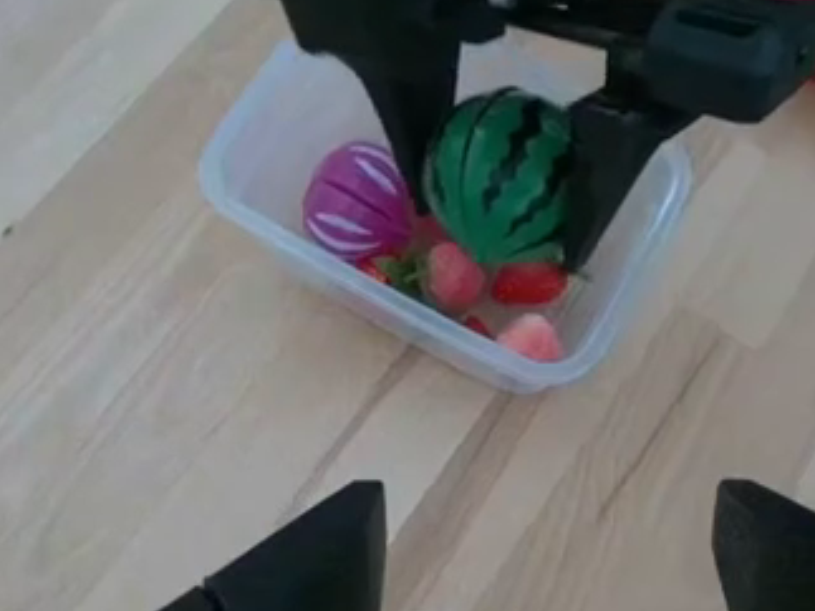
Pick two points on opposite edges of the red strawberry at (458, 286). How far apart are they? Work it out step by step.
True size ≈ 3.1 cm
Endpoints: (426, 255), (476, 304)
Size in pixels = √((476 - 426)² + (304 - 255)²) = 70 px
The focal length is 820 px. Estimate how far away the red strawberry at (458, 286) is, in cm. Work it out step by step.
Distance from the camera = focal length × true size / size in pixels = 820 × 3.1 / 70 = 36.3 cm
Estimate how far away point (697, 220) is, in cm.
41.3
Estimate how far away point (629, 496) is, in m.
0.37
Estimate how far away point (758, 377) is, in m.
0.39
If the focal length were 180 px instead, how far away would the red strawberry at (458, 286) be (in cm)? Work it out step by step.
Distance from the camera = focal length × true size / size in pixels = 180 × 3.1 / 70 = 8.0 cm
